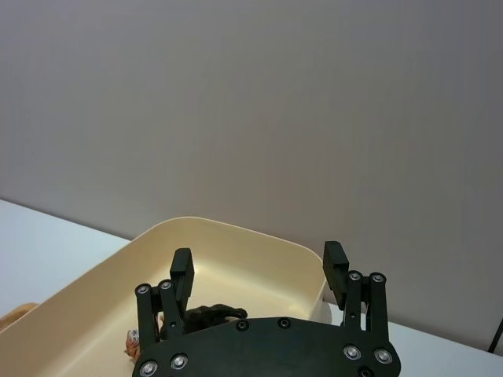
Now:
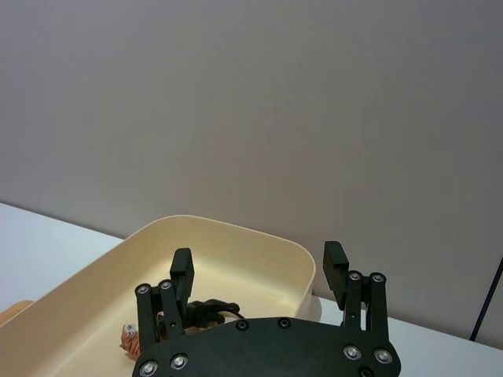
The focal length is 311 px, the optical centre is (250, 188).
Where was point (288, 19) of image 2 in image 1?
[301, 16]
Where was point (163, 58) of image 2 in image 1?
[171, 57]
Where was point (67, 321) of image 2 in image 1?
[71, 325]
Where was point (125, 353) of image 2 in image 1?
[129, 358]
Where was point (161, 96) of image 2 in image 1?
[169, 96]
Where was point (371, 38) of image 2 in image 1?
[389, 36]
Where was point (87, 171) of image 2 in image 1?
[93, 171]
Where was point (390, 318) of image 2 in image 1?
[403, 326]
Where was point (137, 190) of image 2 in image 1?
[144, 191]
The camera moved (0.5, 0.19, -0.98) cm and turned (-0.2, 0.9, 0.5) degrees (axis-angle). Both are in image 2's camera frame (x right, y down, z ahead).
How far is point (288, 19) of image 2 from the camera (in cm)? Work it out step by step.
Same point in image 1: (301, 16)
Lens distortion: small
With the camera's turn undone = (301, 16) rotated by (0.2, -0.9, -0.5) degrees = (295, 15)
Parallax in x = 295 - 288 = 7 px, too small to triangulate
Depth by eye ≈ 27.0 cm
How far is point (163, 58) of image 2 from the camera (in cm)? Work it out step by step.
Same point in image 1: (171, 57)
Lens distortion: small
With the camera's turn undone = (171, 57) rotated by (0.2, -0.9, -0.5) degrees = (165, 56)
Parallax in x = 165 - 163 = 2 px, too small to triangulate
Depth by eye ≈ 34.5 cm
